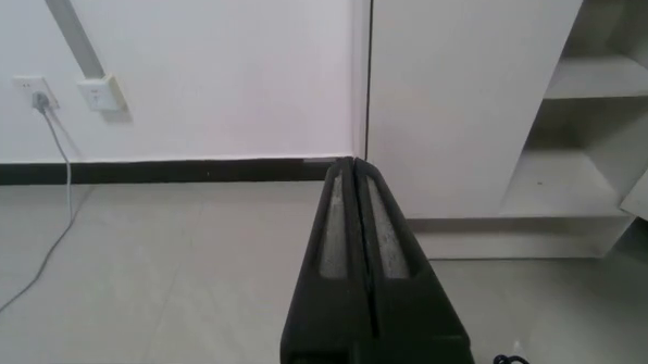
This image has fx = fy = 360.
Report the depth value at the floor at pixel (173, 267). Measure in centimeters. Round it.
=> roughly 65 cm
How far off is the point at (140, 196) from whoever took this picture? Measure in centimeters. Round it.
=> roughly 78 cm
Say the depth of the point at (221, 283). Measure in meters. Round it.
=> roughly 0.62 m
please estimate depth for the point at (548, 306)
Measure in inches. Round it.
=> roughly 22 in
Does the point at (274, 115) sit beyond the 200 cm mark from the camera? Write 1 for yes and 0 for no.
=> 0
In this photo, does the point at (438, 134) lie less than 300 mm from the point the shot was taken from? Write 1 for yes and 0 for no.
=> 0
